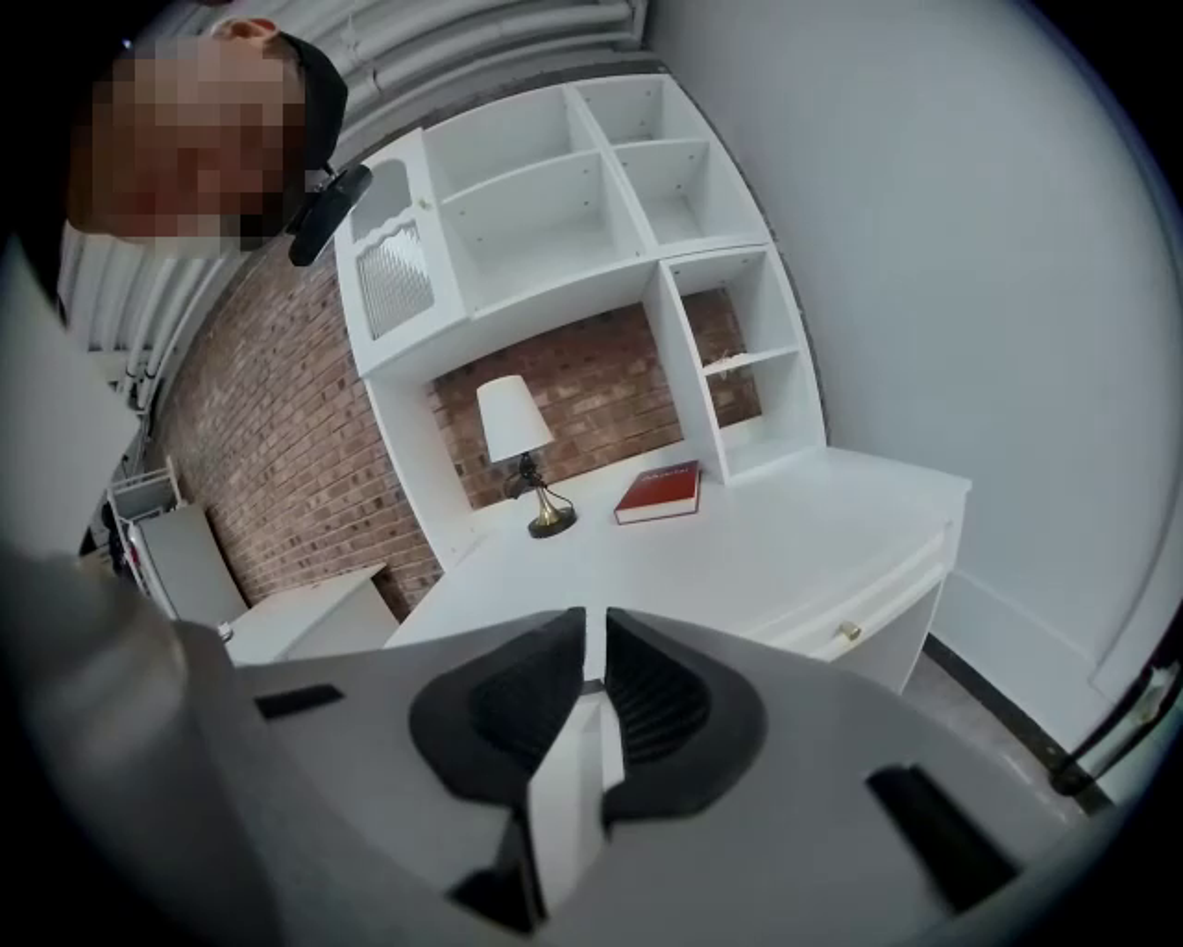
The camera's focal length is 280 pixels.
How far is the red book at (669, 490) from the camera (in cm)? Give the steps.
Actual size ≈ 17.5 cm
Edges: (622, 498), (699, 486)
Size in pixels = √((699 - 622)² + (498 - 486)²) = 78 px
Distance from the camera = focal length × actual size / size in pixels = 280 × 17.5 / 78 = 62.8 cm
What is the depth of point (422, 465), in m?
0.660
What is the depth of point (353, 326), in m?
0.480
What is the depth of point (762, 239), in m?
0.482
